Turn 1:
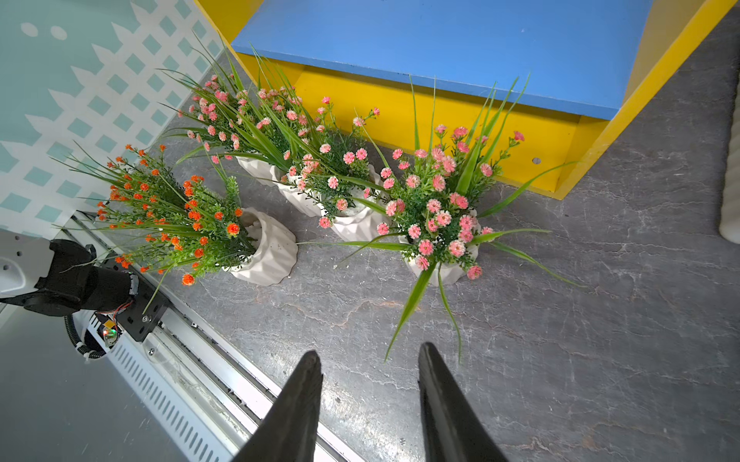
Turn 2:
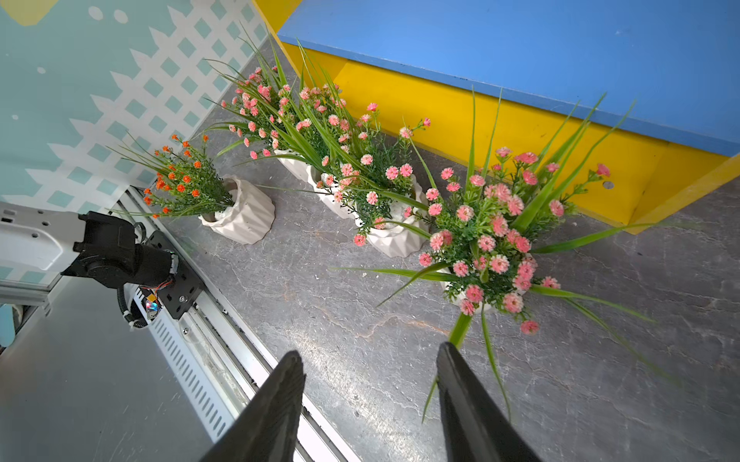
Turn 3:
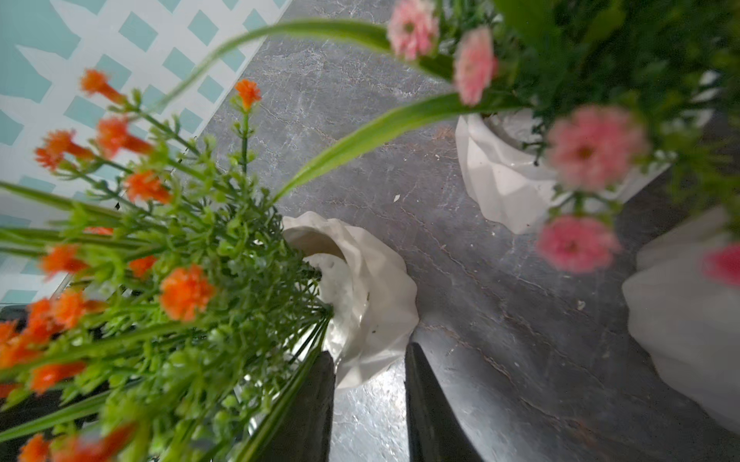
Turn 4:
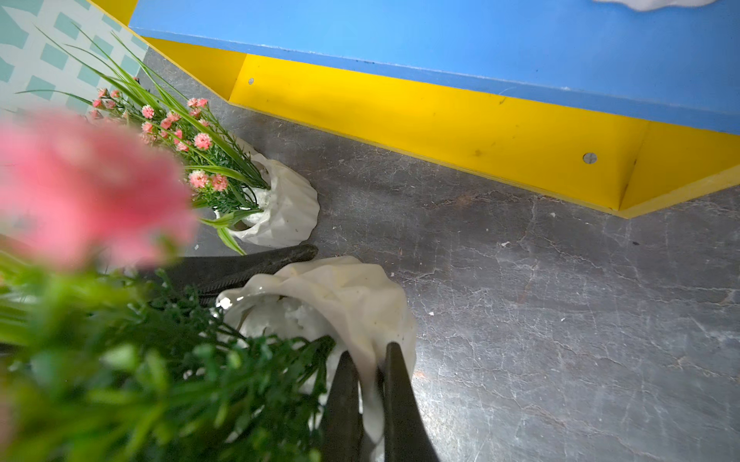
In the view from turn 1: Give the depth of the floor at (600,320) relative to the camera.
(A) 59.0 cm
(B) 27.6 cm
(B) 27.6 cm
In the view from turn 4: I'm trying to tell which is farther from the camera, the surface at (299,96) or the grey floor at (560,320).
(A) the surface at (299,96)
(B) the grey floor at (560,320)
(A) the surface at (299,96)
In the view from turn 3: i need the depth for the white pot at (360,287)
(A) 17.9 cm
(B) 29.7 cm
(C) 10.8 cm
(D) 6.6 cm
(C) 10.8 cm
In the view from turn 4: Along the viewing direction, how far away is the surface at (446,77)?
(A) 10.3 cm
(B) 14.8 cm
(B) 14.8 cm
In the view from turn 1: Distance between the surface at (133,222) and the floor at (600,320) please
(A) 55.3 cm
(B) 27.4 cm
(A) 55.3 cm
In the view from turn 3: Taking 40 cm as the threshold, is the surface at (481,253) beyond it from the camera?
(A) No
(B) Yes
(A) No
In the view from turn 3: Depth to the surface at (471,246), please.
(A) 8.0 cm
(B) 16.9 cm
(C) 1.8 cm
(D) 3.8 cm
(B) 16.9 cm
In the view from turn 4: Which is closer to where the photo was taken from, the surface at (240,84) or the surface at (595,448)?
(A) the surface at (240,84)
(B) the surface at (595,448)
(B) the surface at (595,448)
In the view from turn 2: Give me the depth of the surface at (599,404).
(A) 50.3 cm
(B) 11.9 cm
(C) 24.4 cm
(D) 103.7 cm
(C) 24.4 cm
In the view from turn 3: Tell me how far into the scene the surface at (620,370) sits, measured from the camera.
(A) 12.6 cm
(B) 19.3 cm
(A) 12.6 cm
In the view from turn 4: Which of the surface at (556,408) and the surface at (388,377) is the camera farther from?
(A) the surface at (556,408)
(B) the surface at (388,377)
(A) the surface at (556,408)
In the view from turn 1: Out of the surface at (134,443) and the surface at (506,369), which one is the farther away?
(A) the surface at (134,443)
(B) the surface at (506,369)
(A) the surface at (134,443)
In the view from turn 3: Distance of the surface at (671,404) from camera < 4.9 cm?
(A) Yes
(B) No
(B) No
